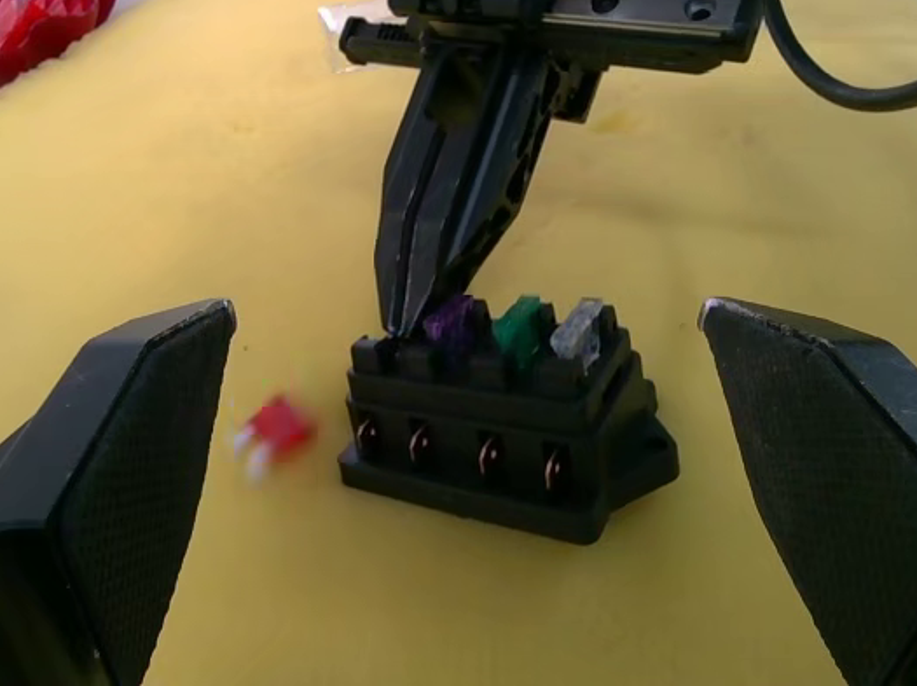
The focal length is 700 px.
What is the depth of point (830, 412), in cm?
7.3
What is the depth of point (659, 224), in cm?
22.5
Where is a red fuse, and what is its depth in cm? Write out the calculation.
Pixel: (280, 428)
Opposite edges: (248, 460), (297, 411)
Span in the image = √((297 - 248)² + (460 - 411)²) = 69 px
Real span ≈ 1.8 cm
Distance = focal length × real span / span in the image = 700 × 1.8 / 69 = 18.3 cm
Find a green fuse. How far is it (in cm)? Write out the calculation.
Pixel: (516, 329)
Opposite edges: (493, 331), (538, 333)
Span in the image = √((538 - 493)² + (333 - 331)²) = 45 px
Real span ≈ 1.0 cm
Distance = focal length × real span / span in the image = 700 × 1.0 / 45 = 15.6 cm
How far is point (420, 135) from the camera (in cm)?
17.4
